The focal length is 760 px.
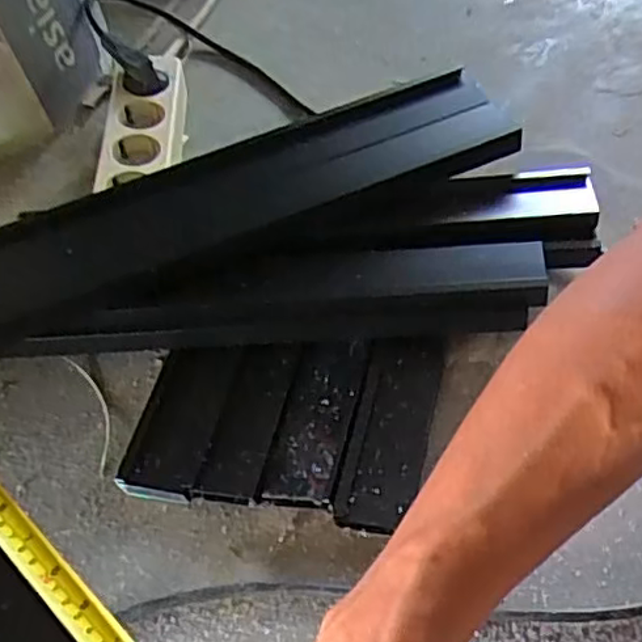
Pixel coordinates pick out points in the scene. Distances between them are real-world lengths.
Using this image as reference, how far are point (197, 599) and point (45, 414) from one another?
18.5 cm

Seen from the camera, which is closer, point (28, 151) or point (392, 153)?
point (392, 153)

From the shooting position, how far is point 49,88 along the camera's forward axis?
0.712 metres

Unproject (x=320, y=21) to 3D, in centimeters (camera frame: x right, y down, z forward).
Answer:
(0.2, -29.8, 79.1)

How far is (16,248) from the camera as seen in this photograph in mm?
542

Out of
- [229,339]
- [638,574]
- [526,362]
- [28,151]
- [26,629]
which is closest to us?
[526,362]

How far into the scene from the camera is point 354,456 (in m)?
0.470

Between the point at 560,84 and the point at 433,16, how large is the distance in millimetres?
170

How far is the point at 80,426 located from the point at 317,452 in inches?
6.86

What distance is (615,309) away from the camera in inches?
11.76

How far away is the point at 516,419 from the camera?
28.7 cm

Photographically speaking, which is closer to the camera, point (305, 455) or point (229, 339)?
point (305, 455)

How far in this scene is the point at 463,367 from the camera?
0.511 metres

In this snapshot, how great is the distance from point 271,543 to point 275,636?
0.056 metres

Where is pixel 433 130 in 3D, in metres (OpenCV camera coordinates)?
(0.084, -0.139, 0.567)

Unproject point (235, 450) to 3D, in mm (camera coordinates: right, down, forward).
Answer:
(-53, 82, 484)

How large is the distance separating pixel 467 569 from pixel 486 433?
5.3 centimetres

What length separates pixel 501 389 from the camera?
0.300 metres

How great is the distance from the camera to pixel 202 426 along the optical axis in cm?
50.3

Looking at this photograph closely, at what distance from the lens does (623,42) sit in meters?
0.692

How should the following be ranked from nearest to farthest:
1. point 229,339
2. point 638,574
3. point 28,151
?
point 638,574, point 229,339, point 28,151

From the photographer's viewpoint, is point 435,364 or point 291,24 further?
point 291,24

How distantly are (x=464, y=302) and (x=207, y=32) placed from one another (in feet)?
1.446
